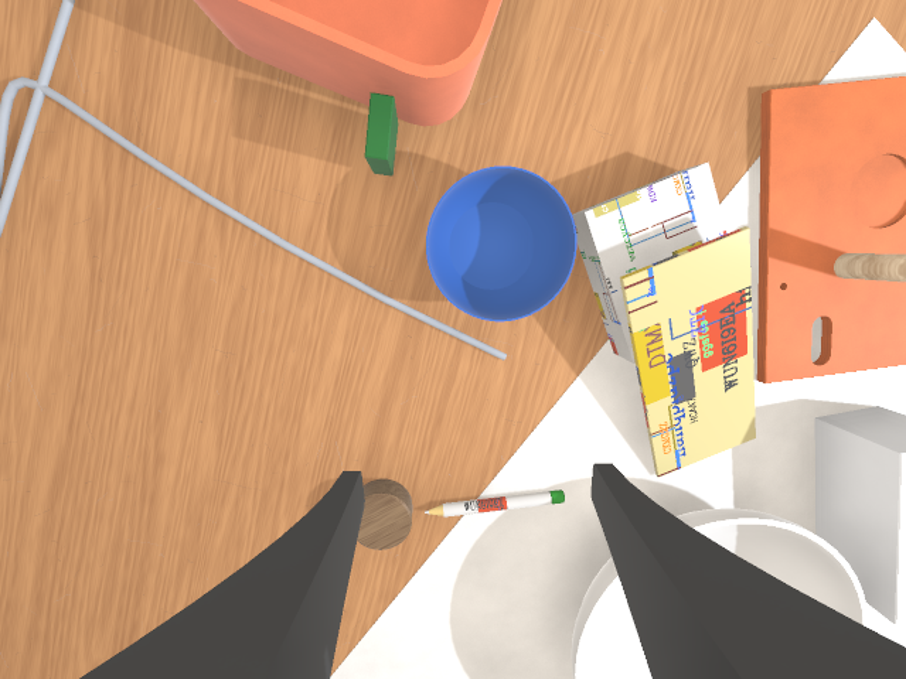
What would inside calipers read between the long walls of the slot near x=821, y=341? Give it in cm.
1.6cm

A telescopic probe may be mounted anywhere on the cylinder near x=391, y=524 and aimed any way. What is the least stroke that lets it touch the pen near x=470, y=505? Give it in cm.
0.9cm

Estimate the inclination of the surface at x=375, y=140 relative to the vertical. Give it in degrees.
90°

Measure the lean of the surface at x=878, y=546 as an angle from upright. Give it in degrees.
0°

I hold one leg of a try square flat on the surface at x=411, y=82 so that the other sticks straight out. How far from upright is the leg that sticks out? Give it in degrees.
90°

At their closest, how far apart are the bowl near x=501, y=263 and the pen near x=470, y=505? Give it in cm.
14.5cm

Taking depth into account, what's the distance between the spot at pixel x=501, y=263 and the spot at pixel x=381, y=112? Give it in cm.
12.4cm

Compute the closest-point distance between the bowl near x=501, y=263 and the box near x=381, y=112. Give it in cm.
3.5cm

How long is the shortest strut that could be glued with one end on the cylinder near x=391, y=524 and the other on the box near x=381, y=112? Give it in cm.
21.7cm

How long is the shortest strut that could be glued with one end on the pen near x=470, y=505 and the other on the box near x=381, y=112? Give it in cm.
24.0cm

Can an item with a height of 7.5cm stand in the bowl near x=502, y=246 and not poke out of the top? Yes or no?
No

